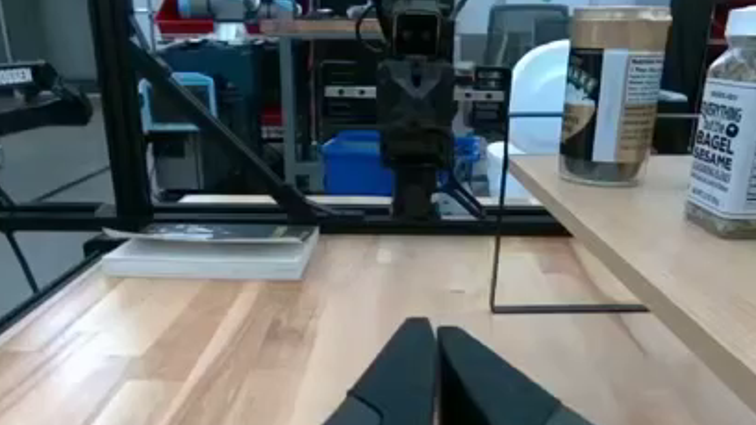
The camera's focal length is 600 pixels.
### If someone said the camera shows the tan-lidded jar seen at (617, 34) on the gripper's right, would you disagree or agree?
Agree

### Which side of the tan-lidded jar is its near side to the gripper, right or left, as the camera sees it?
Left

